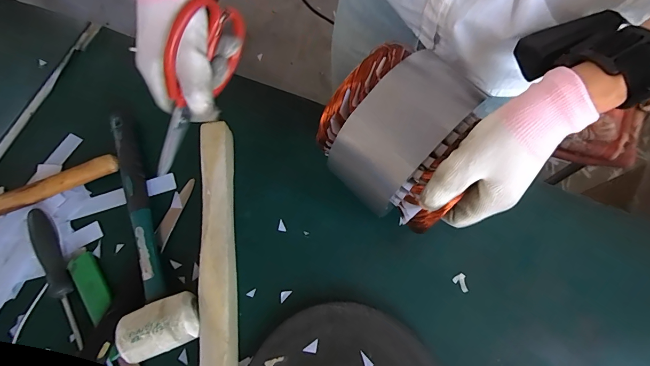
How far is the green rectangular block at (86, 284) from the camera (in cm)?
36.8
